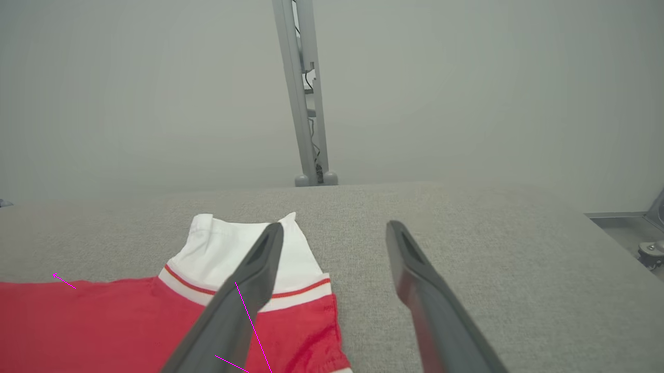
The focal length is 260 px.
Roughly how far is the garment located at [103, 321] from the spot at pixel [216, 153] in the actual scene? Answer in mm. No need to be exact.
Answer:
501
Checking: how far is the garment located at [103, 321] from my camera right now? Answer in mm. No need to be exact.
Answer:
195
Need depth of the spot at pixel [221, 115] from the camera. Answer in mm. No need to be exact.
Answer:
581
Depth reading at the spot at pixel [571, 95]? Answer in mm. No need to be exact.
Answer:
516
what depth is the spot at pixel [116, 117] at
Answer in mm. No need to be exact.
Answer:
590
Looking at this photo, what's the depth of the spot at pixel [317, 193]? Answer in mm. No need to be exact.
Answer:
369
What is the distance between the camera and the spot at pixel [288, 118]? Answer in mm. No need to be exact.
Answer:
583
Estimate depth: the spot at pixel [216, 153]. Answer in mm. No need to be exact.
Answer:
632
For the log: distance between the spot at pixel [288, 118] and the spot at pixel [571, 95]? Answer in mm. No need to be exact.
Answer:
607
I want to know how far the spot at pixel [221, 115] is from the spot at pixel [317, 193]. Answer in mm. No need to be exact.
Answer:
365
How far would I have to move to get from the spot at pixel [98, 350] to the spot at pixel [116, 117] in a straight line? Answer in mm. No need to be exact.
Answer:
619
